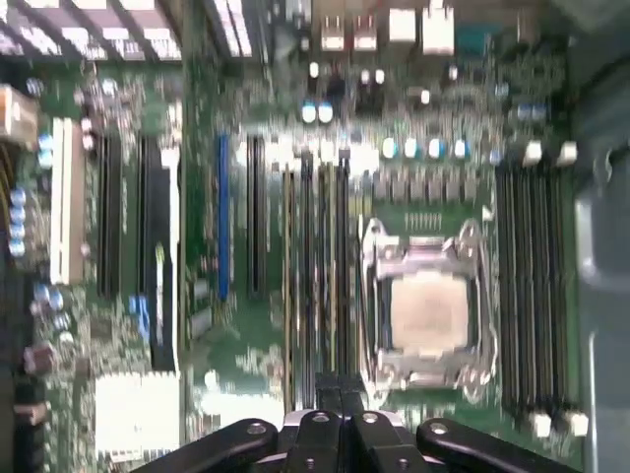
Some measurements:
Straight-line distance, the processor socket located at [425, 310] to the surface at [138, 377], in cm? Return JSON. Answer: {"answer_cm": 16.0}
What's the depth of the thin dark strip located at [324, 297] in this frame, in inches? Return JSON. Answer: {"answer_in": 8.6}
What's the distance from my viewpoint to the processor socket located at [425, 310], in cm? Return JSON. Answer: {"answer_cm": 21.5}
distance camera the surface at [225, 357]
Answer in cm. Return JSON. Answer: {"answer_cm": 21.7}
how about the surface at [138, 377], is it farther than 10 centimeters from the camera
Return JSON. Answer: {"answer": true}
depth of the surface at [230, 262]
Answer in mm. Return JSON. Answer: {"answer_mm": 219}
